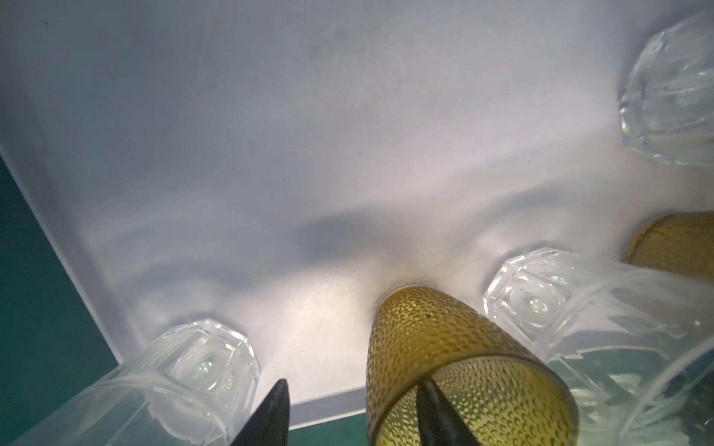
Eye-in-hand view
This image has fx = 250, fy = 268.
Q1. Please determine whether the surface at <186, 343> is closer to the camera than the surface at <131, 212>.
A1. No.

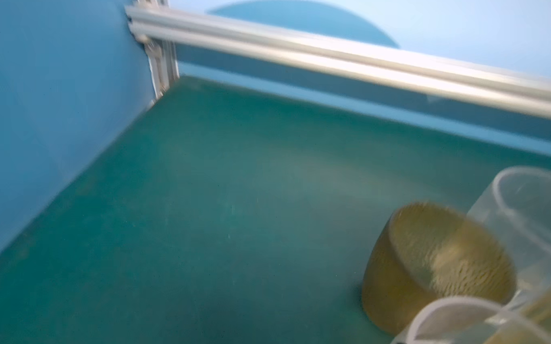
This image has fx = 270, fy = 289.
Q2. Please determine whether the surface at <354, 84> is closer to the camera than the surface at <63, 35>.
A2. No.

